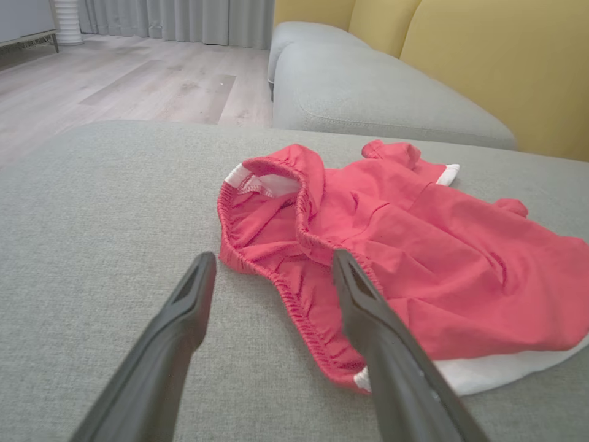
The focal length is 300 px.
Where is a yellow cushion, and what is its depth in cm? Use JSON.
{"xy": [380, 16], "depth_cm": 176.3}
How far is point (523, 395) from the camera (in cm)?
17.9
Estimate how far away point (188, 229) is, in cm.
25.3
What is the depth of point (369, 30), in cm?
192.6
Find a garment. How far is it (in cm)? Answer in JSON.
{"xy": [500, 289], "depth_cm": 21.4}
